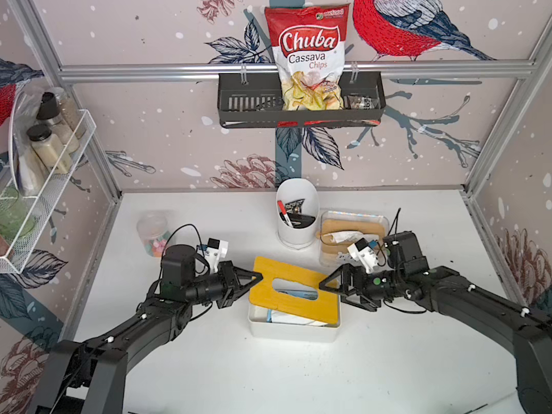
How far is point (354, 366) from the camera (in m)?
0.875
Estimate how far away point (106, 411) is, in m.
0.438
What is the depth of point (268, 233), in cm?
112.2
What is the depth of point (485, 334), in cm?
54.8
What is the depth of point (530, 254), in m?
1.004
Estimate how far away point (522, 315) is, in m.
0.506
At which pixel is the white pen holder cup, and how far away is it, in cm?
(297, 199), 105.1 cm
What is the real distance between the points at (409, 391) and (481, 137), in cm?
79.0
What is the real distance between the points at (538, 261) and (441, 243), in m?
0.236
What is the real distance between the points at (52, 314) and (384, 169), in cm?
106.0
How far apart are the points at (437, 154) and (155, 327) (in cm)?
101.7
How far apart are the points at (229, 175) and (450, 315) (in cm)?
82.6
